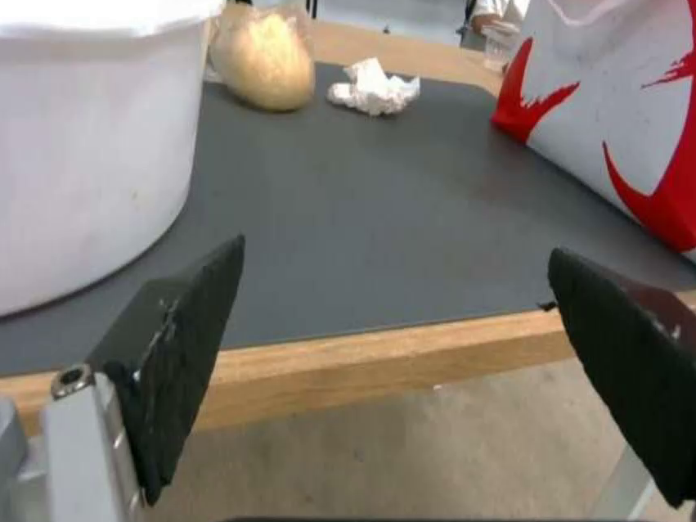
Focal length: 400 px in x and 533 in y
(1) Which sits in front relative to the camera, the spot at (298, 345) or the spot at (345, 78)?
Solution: The spot at (298, 345)
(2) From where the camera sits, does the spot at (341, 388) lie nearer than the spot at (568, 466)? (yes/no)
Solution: Yes
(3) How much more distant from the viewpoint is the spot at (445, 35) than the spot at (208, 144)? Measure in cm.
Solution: 298.6 centimeters
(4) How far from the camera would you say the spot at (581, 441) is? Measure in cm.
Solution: 118.5 centimeters
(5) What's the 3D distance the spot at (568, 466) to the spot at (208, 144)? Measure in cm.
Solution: 120.1 centimeters
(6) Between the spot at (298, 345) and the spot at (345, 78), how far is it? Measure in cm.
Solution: 35.9 centimeters
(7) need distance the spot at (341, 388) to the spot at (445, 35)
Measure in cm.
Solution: 351.7 centimeters
